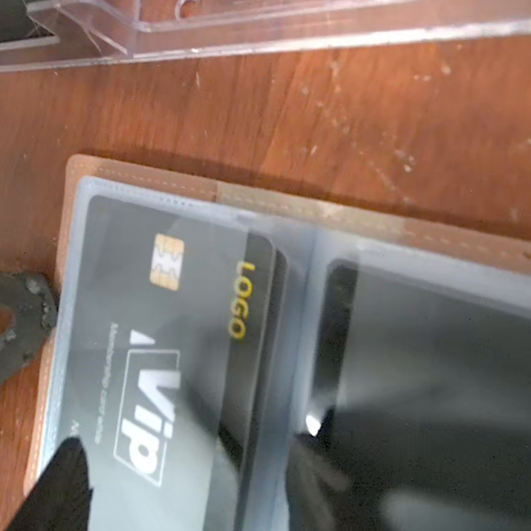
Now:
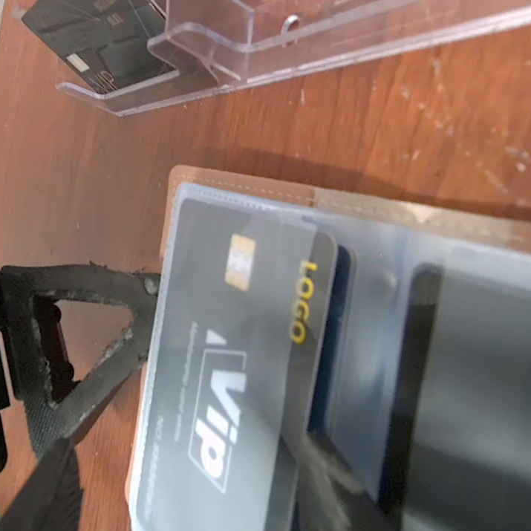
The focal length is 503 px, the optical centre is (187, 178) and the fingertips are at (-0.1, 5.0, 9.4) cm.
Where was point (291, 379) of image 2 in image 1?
[231, 374]
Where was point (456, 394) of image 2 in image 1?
[368, 373]
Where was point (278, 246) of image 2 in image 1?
[210, 247]
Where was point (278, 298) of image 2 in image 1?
[213, 297]
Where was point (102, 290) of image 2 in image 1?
out of view
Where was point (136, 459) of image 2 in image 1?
[37, 459]
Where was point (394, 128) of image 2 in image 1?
[293, 122]
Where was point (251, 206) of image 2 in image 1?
[173, 205]
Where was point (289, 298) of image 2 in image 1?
[226, 297]
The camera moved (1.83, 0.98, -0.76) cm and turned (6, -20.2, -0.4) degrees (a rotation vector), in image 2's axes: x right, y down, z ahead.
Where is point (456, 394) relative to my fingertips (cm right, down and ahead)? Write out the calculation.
In image 1: (368, 373)
Lens distortion: small
With the camera's turn undone = (368, 373) rotated by (-6, 20.2, 0.4) degrees = (626, 495)
Shift in x = 626 − 456 = 170 px
Pixels from centre = 626 − 187 = 439 px
Depth = (focal length × move right − pixels from centre × move ahead) / shift = (503 × 1.83 − 439 × (-0.76)) / 170 = (920.49 − (-333.64)) / 170 = 1254.13 / 170 = 7.4 cm
Right of the camera ≈ 4.0 cm
Down from the camera ≈ 3.0 cm
From the fingertips = (right, down, depth) − fingertips = (4.0, 3.0, 7.4) − (-0.1, 5.0, 9.4) = (4.1, -2.0, -2.0) cm
Between the fingers? no
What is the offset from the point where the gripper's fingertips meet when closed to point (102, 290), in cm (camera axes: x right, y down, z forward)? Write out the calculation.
In image 1: out of view, so can't triangulate
Depth by eye ≈ 16.4 cm
Right of the camera ≈ -2.8 cm
Down from the camera ≈ 3.4 cm
From the fingertips = (right, down, depth) − fingertips = (-2.8, 3.4, 16.4) − (-0.1, 5.0, 9.4) = (-2.7, -1.6, 7.0) cm
Between the fingers? no
